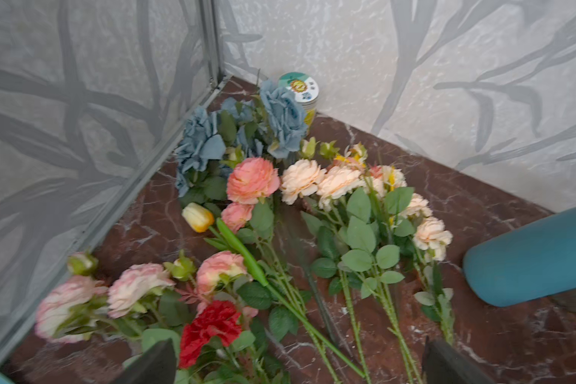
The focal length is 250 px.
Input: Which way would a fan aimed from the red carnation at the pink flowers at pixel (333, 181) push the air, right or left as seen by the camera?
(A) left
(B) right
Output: (B) right
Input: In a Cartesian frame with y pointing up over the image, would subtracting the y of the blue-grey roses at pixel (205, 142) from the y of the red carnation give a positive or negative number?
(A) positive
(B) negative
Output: (B) negative
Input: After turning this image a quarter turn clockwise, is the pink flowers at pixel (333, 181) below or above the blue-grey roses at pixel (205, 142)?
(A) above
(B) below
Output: (B) below
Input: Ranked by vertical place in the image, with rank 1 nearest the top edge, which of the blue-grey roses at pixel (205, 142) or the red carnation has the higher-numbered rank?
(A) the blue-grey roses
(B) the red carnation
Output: (B) the red carnation
